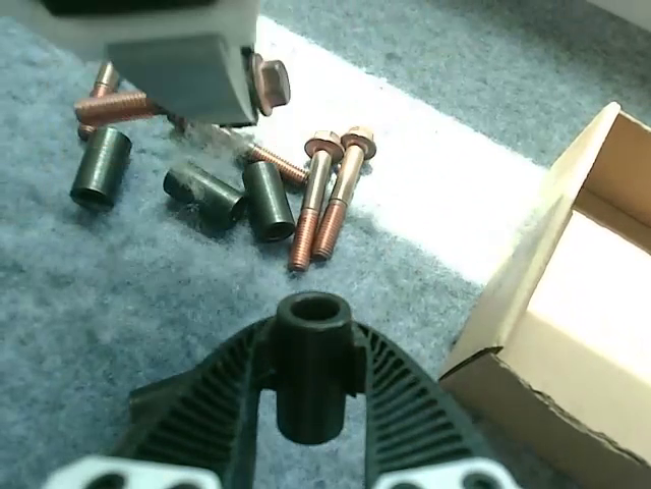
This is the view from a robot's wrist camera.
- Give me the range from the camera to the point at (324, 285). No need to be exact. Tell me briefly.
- The depth of the point at (324, 285) is 20 cm.
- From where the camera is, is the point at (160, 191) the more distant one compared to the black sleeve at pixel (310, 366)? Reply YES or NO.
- YES
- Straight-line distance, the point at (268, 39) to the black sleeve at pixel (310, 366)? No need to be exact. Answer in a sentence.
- distance from the point at (268, 39) to the black sleeve at pixel (310, 366) is roughly 23 cm
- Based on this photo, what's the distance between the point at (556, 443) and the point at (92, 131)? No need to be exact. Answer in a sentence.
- Measured point to point, the point at (556, 443) and the point at (92, 131) are 23 cm apart.
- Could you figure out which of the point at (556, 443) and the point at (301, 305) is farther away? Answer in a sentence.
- From the camera's viewpoint, the farther of the point at (556, 443) and the point at (301, 305) is the point at (556, 443).
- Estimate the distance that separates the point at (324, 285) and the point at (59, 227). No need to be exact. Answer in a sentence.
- The 3D distance between the point at (324, 285) and the point at (59, 227) comes to 12 cm.
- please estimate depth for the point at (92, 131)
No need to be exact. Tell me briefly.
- The depth of the point at (92, 131) is 21 cm.
